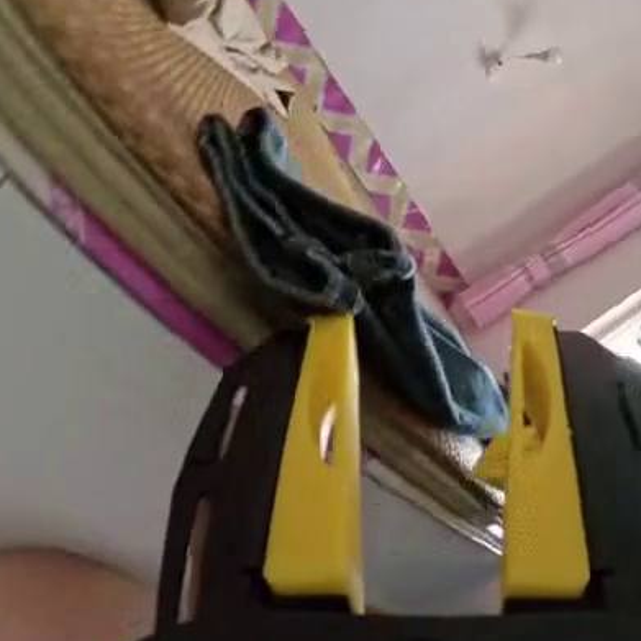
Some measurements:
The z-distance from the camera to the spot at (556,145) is 314.6 centimetres.
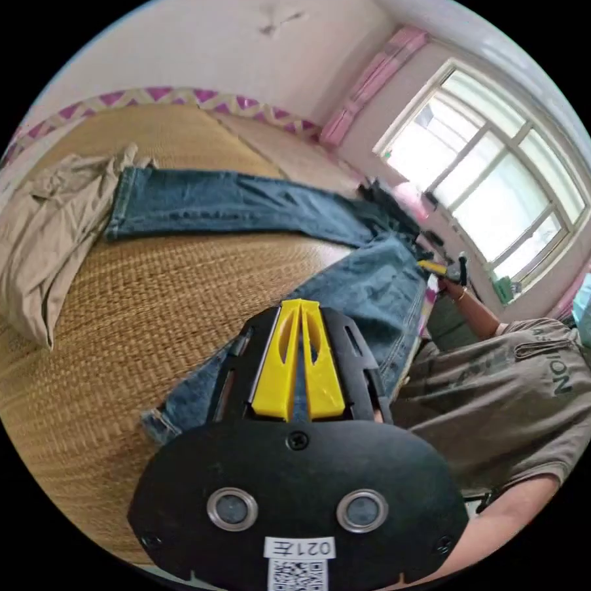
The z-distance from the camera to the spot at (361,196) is 123.0 centimetres.
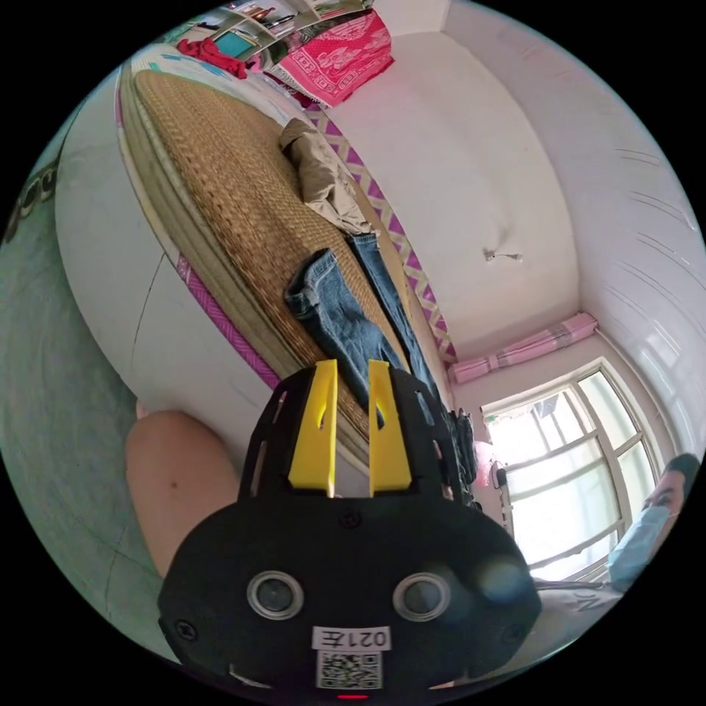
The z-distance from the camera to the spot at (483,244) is 225.4 centimetres.
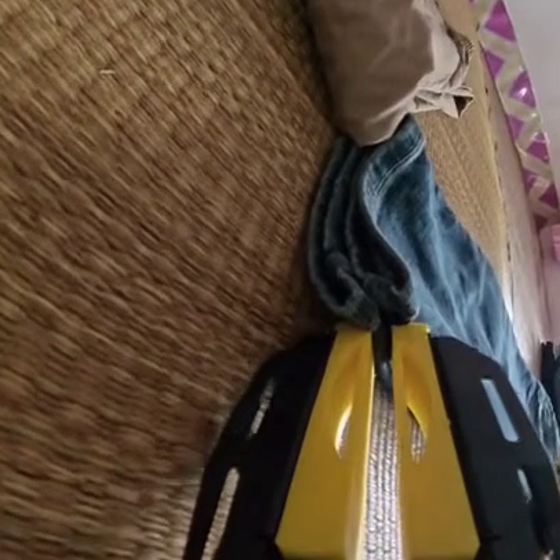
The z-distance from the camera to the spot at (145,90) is 14.8 centimetres.
